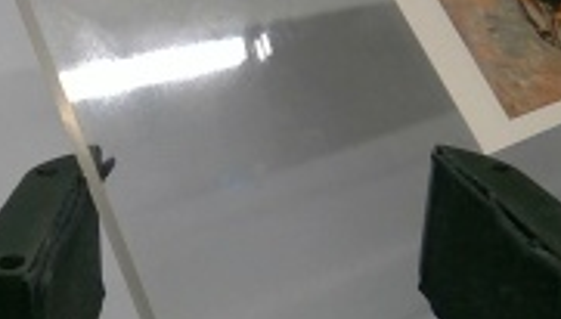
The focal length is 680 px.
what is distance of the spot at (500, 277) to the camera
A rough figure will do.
Somewhere near 0.09 m.

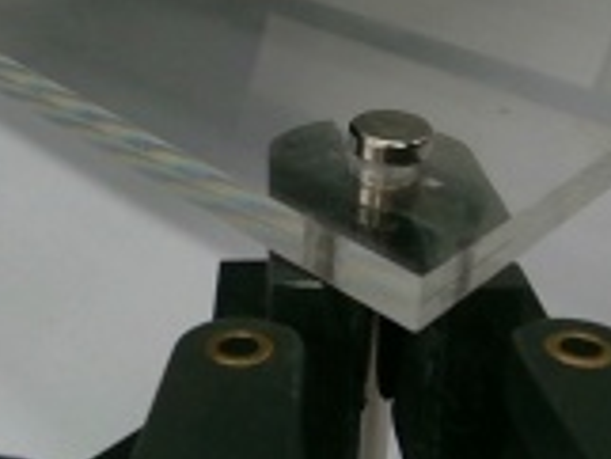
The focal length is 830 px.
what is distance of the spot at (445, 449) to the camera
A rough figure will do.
Somewhere near 0.08 m.

